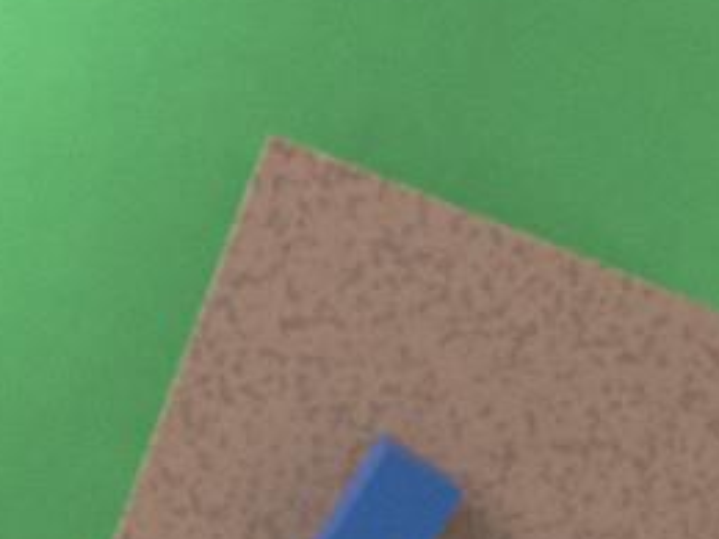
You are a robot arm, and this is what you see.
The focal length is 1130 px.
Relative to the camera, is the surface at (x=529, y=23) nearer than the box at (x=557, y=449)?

no

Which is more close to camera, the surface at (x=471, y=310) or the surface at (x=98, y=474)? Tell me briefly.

The nearer one is the surface at (x=471, y=310).

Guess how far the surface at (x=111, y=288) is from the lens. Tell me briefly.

That's 0.320 m.

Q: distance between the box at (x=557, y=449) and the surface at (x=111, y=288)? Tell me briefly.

Around 0.139 m.

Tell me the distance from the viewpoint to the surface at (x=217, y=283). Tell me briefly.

The depth is 0.240 m.

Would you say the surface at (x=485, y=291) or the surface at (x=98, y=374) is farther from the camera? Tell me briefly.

The surface at (x=98, y=374) is the farther one.

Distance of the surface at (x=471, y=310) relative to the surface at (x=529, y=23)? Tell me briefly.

Looks like 0.114 m.

